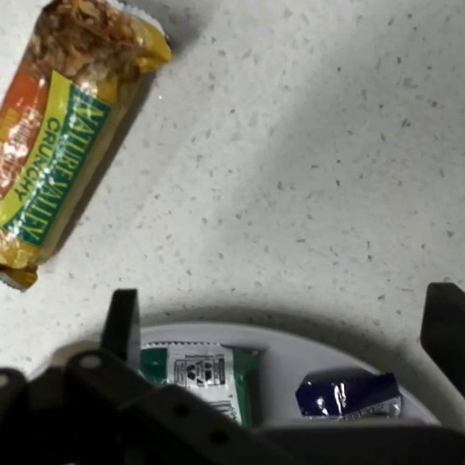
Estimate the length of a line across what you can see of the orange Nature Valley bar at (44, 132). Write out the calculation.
Physical size ≈ 4.3 cm
Endpoints: (0, 108), (100, 163)
Size in pixels = √((100 − 0)² + (163 − 108)²) = 114 px
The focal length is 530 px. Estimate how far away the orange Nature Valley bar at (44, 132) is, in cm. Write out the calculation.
Depth = focal length × physical size / size in pixels = 530 × 4.3 / 114 = 20.0 cm
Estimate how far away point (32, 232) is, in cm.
21.7
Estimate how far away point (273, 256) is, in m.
0.23
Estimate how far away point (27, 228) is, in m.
0.22
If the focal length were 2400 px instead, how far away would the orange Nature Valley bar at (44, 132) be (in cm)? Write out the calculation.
Depth = focal length × physical size / size in pixels = 2400 × 4.3 / 114 = 90.5 cm
